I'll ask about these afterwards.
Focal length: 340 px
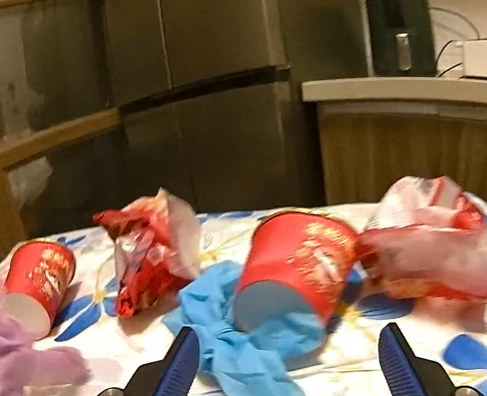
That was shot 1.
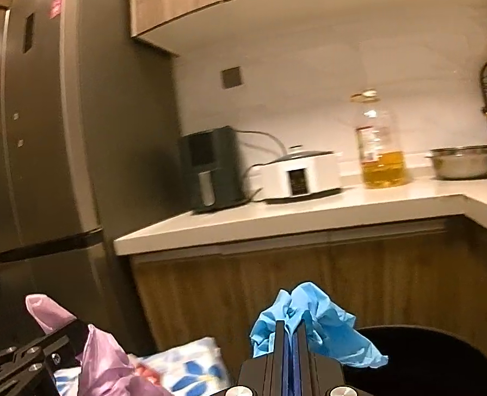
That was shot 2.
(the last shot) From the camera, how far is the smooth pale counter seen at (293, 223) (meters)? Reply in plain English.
Somewhere near 0.791 m.
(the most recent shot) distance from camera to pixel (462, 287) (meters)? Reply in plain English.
It's about 0.667 m away.
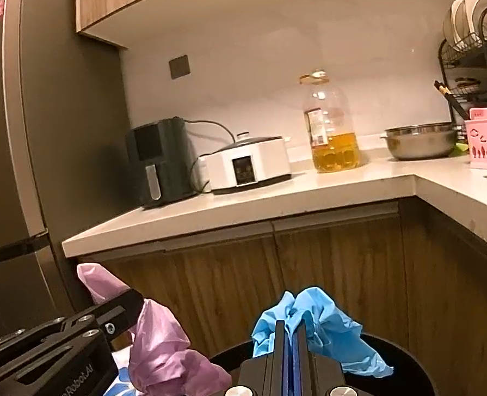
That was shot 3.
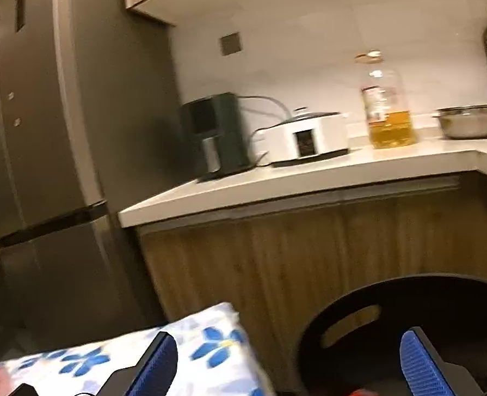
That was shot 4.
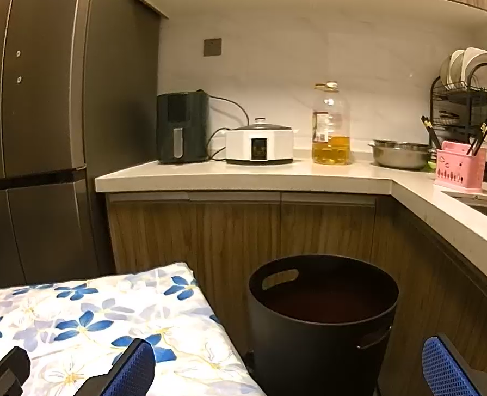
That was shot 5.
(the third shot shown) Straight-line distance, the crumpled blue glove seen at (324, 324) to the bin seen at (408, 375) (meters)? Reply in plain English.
Estimated: 0.153 m.
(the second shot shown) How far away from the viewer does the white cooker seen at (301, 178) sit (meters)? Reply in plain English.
1.013 m from the camera.
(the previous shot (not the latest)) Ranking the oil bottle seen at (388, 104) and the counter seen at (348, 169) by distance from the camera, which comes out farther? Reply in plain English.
It's the oil bottle.
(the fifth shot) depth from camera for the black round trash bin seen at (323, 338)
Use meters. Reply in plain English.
0.354 m from the camera.
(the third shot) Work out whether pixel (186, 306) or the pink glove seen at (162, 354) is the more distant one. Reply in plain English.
Pixel (186, 306) is further away.
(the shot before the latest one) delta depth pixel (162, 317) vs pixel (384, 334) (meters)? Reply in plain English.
Just about 0.693 m.
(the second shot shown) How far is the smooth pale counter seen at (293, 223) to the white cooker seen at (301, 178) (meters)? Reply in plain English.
It's about 0.262 m.
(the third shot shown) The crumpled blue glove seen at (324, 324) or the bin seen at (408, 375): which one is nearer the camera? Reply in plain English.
It's the crumpled blue glove.
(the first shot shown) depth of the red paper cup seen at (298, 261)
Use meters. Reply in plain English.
0.179 m, roughly.
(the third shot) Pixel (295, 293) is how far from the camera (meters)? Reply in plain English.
0.771 m, roughly.
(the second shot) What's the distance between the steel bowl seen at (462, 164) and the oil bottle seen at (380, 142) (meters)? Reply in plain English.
Somewhere around 0.288 m.
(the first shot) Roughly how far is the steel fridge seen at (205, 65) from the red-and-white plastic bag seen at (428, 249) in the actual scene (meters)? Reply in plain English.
About 0.806 m.
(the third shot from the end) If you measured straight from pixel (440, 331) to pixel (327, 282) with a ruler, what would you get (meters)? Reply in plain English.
Estimated: 0.297 m.
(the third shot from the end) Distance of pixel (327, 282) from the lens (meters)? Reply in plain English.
About 0.749 m from the camera.
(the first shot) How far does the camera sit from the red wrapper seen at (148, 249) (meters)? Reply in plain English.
0.223 m from the camera.
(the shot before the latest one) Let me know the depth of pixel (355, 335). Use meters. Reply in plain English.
Maybe 0.324 m.
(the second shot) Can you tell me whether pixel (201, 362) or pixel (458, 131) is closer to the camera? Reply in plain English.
It looks like pixel (201, 362) is nearer.
